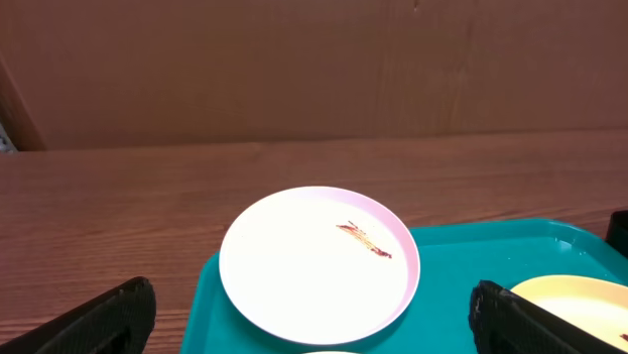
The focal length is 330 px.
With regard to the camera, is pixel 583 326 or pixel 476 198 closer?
pixel 583 326

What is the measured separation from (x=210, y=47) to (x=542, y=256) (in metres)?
0.54

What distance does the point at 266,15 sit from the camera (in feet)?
1.67

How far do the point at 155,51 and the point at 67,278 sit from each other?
0.37 metres

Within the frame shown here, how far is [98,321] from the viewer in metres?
0.07

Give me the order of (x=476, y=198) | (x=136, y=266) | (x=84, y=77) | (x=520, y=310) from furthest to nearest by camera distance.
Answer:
(x=84, y=77) > (x=476, y=198) > (x=136, y=266) > (x=520, y=310)

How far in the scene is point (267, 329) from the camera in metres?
0.24

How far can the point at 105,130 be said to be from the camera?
601mm

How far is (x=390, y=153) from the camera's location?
0.57 metres

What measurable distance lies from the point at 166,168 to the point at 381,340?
0.42 meters

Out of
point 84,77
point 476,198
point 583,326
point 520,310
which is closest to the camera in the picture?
point 520,310

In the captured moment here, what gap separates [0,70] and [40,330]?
0.70 m

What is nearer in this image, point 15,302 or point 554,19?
point 15,302

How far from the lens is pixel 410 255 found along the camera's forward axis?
0.31 metres

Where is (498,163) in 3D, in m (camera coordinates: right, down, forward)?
(0.299, -0.021, 0.527)

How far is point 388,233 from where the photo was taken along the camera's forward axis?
0.34 m

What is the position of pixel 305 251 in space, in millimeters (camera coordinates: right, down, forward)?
(-8, 77, 339)

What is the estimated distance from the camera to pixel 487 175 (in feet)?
1.63

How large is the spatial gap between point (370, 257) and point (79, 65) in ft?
1.84

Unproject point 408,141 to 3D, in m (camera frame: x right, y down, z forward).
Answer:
(0.176, -0.065, 0.607)

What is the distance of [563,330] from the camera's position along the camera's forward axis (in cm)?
6.5

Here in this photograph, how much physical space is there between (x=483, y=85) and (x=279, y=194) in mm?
451

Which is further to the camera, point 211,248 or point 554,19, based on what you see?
point 554,19
